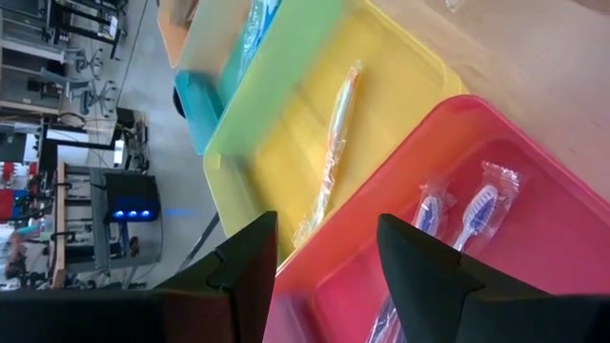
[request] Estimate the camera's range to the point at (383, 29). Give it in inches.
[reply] 10.9 inches, roughly.
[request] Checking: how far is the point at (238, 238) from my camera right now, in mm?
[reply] 80 millimeters or so.
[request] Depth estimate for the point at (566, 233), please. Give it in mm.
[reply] The camera is 173 millimeters from the point at (566, 233).
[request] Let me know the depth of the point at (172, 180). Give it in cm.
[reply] Its depth is about 285.4 centimeters.
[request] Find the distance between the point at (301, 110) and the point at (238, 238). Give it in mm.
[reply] They're about 288 millimeters apart.
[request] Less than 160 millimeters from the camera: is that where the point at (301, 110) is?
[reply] no
